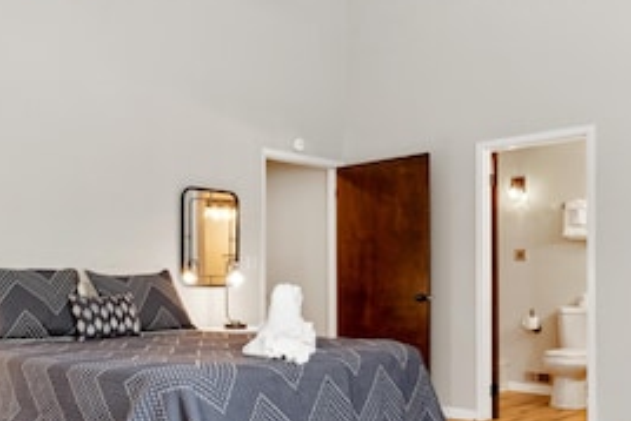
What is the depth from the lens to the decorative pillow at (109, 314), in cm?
375.4
